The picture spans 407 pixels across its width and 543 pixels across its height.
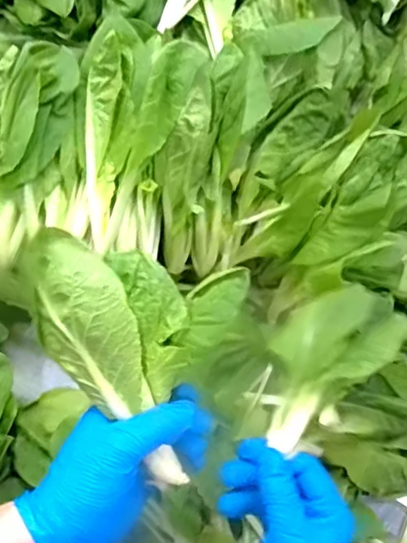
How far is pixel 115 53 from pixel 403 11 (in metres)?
0.388

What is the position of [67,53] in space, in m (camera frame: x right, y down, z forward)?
(-0.106, -0.164, 0.447)

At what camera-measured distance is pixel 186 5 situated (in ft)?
1.542

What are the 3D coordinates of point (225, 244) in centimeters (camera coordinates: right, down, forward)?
(1.8, -2.1, 49.4)

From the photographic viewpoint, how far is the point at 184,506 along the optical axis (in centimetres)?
46.2

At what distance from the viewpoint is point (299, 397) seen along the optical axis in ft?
1.260

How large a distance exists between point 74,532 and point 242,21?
404mm

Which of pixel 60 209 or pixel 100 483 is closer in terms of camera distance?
pixel 100 483

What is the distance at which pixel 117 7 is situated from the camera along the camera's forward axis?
18.45 inches

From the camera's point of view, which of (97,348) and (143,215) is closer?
(97,348)

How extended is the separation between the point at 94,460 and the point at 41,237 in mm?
144

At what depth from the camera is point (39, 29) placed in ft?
1.574

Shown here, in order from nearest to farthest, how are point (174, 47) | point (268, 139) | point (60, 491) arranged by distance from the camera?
point (60, 491), point (174, 47), point (268, 139)

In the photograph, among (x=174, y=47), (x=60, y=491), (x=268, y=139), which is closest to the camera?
(x=60, y=491)

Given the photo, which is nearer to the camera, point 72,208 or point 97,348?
point 97,348

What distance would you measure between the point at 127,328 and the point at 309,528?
0.175 m

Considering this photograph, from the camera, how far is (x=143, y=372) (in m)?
0.360

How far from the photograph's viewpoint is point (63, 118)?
0.448m

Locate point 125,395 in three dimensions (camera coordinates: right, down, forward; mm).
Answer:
(-52, 83, 356)

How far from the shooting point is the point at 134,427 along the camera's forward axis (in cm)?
34.8

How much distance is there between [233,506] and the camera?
38.1 centimetres

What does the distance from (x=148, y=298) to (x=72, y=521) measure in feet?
0.479

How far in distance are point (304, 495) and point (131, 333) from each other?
0.161m
